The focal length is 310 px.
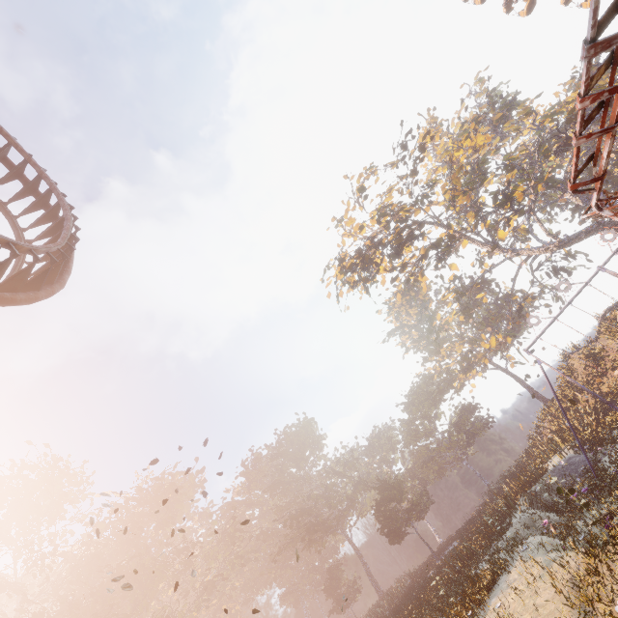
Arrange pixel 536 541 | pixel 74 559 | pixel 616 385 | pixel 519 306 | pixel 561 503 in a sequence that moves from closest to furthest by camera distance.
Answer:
1. pixel 536 541
2. pixel 561 503
3. pixel 616 385
4. pixel 519 306
5. pixel 74 559

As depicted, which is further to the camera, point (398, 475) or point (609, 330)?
point (398, 475)

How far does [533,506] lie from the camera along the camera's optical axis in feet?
57.7

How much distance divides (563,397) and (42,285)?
40676 millimetres

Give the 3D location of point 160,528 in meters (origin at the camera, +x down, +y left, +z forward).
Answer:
(32.86, 22.17, 46.22)

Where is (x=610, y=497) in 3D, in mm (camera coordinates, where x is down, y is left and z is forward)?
(7661, -12245, 12539)

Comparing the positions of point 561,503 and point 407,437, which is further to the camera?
point 407,437

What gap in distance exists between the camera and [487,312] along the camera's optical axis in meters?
49.9

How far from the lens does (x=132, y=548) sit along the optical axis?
44312 millimetres

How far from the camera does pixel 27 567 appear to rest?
33281 millimetres

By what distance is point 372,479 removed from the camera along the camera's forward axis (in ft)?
156

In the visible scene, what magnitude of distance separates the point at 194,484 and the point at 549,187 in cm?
6936

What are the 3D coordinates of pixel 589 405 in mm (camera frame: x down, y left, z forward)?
(8011, -23390, 25766)

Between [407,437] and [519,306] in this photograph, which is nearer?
[519,306]

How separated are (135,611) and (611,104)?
53937mm

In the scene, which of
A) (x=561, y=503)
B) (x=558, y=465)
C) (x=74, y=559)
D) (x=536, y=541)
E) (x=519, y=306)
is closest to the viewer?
(x=536, y=541)

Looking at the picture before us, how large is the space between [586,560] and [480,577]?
5.22m

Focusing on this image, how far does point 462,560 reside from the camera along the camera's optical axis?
1744 cm

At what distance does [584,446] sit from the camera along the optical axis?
19469 mm

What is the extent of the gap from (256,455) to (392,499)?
44.9 meters

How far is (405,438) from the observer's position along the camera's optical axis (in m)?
51.9

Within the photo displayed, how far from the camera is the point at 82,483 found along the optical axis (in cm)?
4906

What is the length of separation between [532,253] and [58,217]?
117 feet
